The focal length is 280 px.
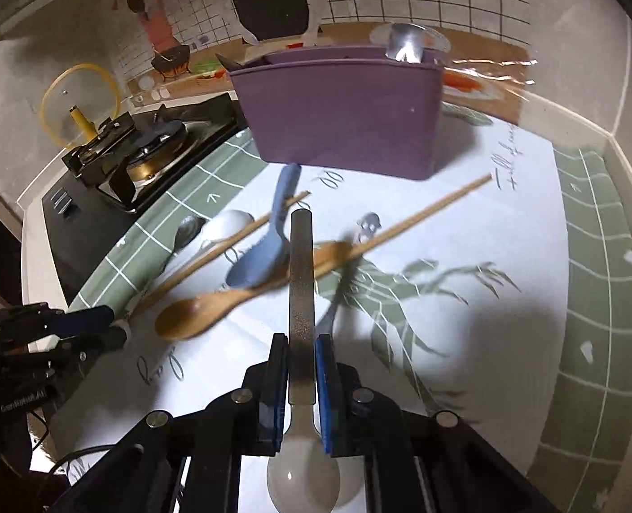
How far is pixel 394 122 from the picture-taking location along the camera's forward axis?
0.624 ft

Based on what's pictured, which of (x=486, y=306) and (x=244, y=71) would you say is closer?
(x=486, y=306)

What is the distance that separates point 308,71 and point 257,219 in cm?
13.2

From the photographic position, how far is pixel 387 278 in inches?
6.88

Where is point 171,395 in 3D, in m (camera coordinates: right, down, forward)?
(-0.094, 0.090, 0.145)

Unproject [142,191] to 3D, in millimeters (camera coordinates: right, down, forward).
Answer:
(-212, -84, 284)

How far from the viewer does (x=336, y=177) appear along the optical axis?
24.7cm

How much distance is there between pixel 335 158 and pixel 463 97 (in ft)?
0.763

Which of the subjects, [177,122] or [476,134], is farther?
[177,122]

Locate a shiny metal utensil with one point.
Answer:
(406,44)

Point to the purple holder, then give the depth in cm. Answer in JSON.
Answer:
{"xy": [339, 115], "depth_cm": 20.5}

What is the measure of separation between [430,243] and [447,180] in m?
0.079

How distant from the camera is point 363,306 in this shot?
16.6 centimetres

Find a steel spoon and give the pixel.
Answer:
[303,483]

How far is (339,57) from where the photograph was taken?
22.2 centimetres

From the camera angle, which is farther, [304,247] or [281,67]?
[281,67]

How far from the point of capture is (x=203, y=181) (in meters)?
0.272

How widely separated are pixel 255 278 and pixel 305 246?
49 millimetres

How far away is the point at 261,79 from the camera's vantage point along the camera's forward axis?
19.8cm

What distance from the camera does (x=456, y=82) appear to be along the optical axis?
0.285m
